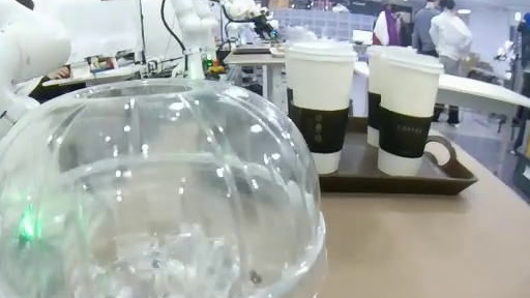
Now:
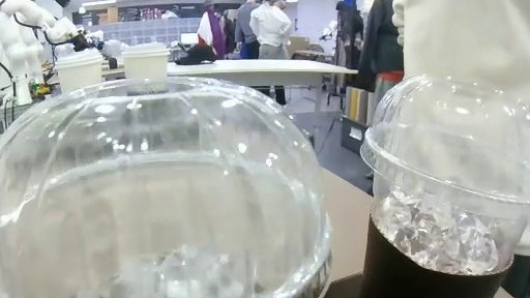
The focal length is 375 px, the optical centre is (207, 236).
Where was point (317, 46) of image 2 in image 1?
[486, 64]
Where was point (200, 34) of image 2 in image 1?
[376, 34]
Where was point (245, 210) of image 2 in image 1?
moved
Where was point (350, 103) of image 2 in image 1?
[529, 139]
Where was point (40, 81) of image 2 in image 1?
[213, 57]
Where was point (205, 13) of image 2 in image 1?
[382, 13]
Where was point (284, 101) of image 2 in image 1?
[455, 120]
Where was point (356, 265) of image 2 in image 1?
out of view
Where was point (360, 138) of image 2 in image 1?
out of view
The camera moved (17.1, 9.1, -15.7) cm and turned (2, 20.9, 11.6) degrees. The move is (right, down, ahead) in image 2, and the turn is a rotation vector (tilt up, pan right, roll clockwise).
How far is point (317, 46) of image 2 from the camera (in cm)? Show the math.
Match in image 1: (486, 64)
Lens distortion: too large to triangulate
Estimated depth ~ 597.6 cm
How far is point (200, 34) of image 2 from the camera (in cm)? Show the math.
Match in image 1: (376, 34)
Lens distortion: too large to triangulate
Estimated depth ~ 562.8 cm
